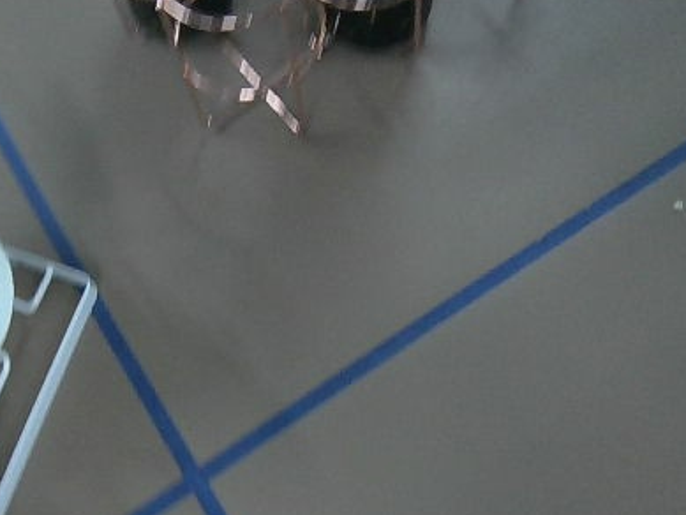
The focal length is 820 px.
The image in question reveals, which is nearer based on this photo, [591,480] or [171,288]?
[591,480]

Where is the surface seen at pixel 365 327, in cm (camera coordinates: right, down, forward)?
(1.3, 3.9, 46.3)

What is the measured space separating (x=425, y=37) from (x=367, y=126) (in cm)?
7.2

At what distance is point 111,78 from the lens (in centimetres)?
53.4

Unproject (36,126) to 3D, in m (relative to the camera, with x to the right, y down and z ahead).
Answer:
(-0.197, -0.085, 0.523)

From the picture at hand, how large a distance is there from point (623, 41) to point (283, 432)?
318mm

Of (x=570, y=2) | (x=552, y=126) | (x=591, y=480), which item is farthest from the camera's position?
(x=570, y=2)

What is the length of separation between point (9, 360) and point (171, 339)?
94 millimetres

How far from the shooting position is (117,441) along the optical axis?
442 mm

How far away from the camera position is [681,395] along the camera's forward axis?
1.446 feet

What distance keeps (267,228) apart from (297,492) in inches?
6.15

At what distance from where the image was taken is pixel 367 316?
0.465m

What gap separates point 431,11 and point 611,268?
0.202m

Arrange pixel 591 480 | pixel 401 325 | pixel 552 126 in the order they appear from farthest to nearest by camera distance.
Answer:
pixel 552 126
pixel 401 325
pixel 591 480

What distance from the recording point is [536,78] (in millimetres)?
521

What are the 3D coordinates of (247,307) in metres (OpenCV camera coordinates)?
(-0.055, 0.029, 0.470)

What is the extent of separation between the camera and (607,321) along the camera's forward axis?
458 millimetres

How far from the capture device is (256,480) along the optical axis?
0.431m

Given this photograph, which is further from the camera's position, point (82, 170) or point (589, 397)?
point (82, 170)

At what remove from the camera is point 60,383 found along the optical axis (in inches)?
17.97

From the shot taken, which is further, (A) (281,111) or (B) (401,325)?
(A) (281,111)

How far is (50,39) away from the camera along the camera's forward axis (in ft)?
1.803

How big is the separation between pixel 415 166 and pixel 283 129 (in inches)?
3.35
